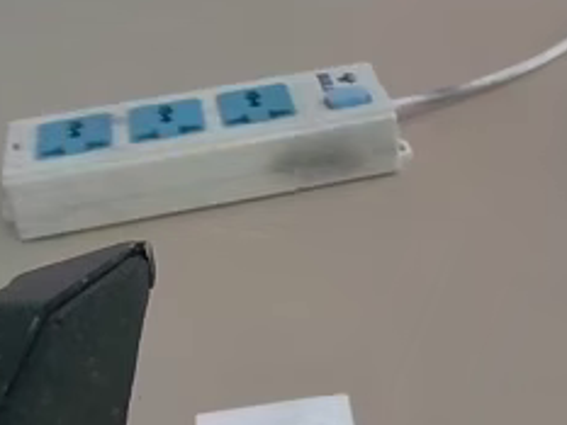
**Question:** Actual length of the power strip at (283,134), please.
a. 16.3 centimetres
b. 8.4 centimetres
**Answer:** a. 16.3 centimetres

